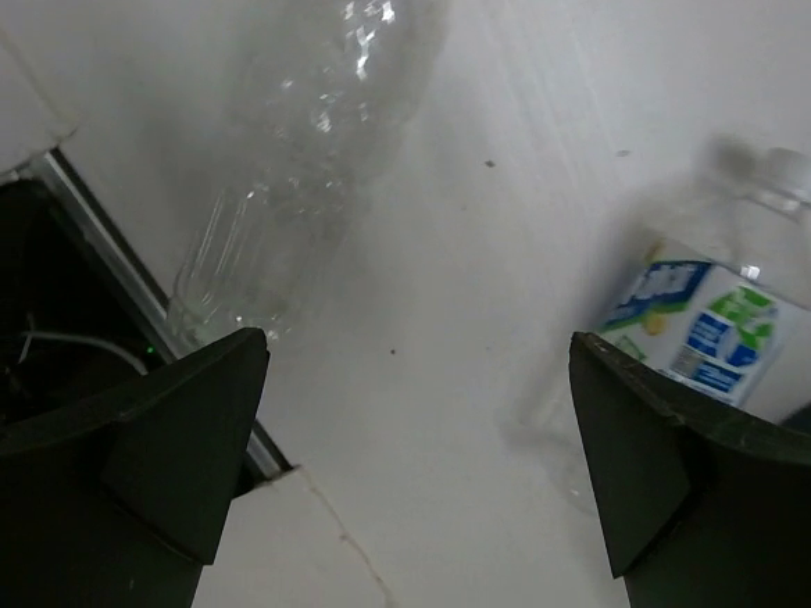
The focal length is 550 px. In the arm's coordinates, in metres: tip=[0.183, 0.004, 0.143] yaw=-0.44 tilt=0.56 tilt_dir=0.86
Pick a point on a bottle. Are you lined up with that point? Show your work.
Bottle: pixel (724, 289)
Where the gripper would land: (383, 226)
Gap right in the picture ≈ 0.140 m
Gap up in the picture ≈ -0.017 m
Picture right, in the arm's axes = (cos(yaw), sin(yaw)) = (cos(-0.44), sin(-0.44)) = (0.905, -0.426)
Picture up, in the arm's axes = (-sin(yaw), cos(yaw)) = (0.426, 0.905)
Move = gap right * picture right + gap up * picture up = 0.140 * (0.905, -0.426) + (-0.017) * (0.426, 0.905) = (0.119, -0.075) m
Target = tip + move = (0.183, 0.004) + (0.119, -0.075) = (0.302, -0.071) m
Length of the move = sqrt(0.119^2 + (-0.075)^2) = 0.141 m
Lined up (within 0.02 m)? 0.141 >= 0.02, so no
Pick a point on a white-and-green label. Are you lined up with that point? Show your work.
White-and-green label: pixel (692, 319)
Where the gripper would land: (383, 226)
Gap right in the picture ≈ 0.130 m
Gap up in the picture ≈ -0.032 m
Picture right, in the arm's axes = (cos(yaw), sin(yaw)) = (cos(-0.44), sin(-0.44)) = (0.905, -0.426)
Picture up, in the arm's axes = (-sin(yaw), cos(yaw)) = (0.426, 0.905)
Move = gap right * picture right + gap up * picture up = 0.130 * (0.905, -0.426) + (-0.032) * (0.426, 0.905) = (0.104, -0.084) m
Target = tip + move = (0.183, 0.004) + (0.104, -0.084) = (0.287, -0.080) m
Length of the move = sqrt(0.104^2 + (-0.084)^2) = 0.134 m
Lined up (within 0.02 m)? 0.134 >= 0.02, so no
